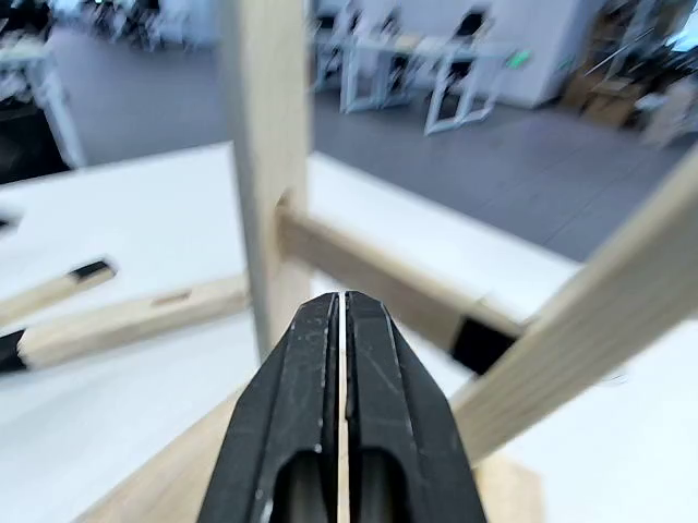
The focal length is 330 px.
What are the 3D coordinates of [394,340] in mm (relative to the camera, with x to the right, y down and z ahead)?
(10, 12, 69)

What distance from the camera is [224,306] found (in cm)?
29.5

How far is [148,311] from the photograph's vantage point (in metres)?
0.273

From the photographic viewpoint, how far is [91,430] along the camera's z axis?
0.726 ft

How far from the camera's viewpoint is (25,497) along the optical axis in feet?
0.616

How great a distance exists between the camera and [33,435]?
0.709 feet

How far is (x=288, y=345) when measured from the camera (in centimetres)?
6.7

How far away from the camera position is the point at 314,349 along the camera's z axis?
2.61 inches

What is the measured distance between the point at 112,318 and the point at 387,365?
0.914 feet

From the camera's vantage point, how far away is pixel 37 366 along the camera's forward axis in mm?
250

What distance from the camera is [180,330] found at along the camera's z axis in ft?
0.951

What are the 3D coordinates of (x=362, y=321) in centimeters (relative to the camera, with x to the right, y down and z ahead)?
(0.4, 0.9, 7.2)

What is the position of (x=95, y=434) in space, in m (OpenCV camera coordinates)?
(-0.166, 0.101, 0.220)
